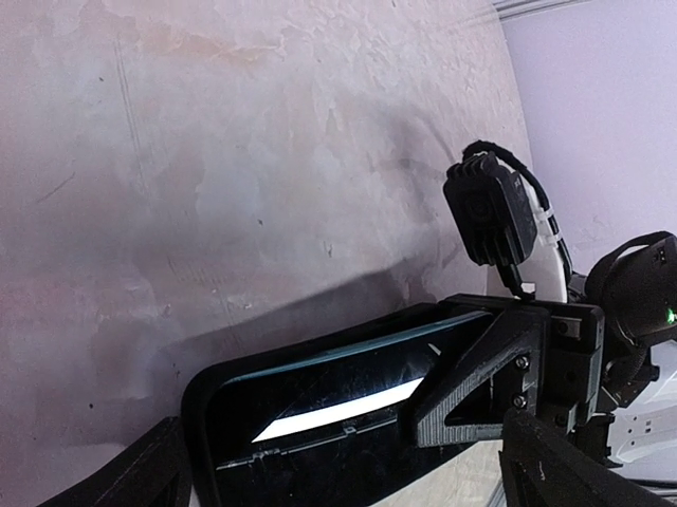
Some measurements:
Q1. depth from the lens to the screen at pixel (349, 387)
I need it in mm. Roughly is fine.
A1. Approx. 122 millimeters.

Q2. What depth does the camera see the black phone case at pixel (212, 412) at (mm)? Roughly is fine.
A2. Approx. 95 millimeters.

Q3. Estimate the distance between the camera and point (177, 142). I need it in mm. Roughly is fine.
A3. Approx. 103 millimeters.

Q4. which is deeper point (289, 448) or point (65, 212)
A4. Point (289, 448).

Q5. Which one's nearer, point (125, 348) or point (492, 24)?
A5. Point (125, 348).

